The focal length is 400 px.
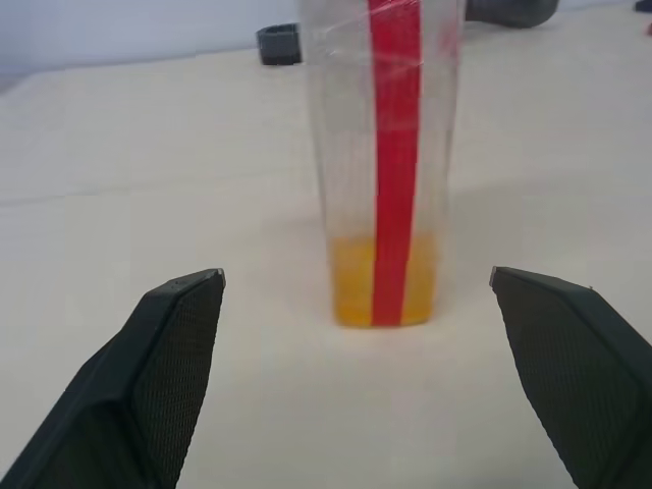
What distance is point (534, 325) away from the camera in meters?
0.09

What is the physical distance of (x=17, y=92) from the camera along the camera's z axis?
20.25 inches

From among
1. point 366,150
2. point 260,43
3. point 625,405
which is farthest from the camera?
point 260,43

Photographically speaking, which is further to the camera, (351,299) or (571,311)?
(351,299)

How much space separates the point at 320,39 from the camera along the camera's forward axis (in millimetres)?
119

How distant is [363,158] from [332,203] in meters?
0.02

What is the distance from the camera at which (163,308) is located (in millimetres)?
72

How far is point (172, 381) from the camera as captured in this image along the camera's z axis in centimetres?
6.9

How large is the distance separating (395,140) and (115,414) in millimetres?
106

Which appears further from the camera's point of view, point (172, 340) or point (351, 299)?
point (351, 299)

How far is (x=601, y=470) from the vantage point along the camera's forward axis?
0.07 metres

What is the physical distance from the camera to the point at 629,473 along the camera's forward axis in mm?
61

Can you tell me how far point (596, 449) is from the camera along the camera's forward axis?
0.07 m

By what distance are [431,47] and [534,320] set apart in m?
0.08

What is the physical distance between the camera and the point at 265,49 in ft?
1.61

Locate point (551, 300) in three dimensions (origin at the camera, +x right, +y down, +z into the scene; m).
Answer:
(0.043, 0.011, 0.078)

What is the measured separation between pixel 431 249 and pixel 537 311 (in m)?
0.08

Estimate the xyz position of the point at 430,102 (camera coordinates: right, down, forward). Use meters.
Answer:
(0.031, -0.044, 0.125)

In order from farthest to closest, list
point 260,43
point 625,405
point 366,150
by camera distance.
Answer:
point 260,43 → point 366,150 → point 625,405

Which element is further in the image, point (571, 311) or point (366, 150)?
point (366, 150)

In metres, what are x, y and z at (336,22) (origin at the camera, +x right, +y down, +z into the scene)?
(0.001, -0.064, 0.115)

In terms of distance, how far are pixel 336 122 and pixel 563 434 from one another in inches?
3.96

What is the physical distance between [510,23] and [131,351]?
0.60 meters
